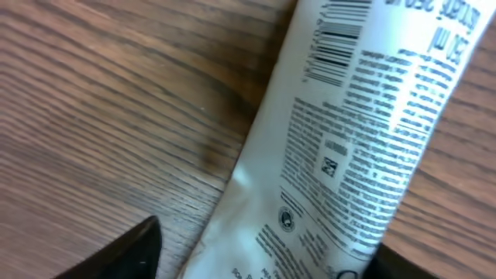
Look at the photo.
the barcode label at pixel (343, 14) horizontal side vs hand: right
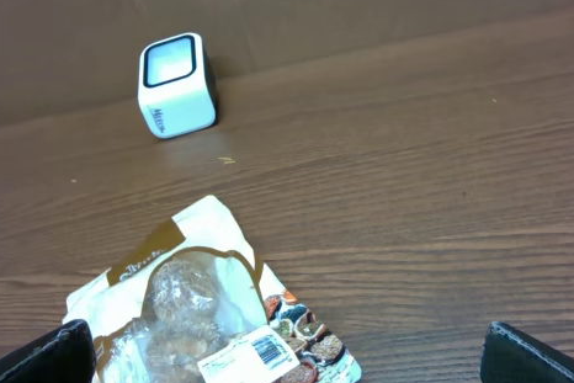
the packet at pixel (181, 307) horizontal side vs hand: left
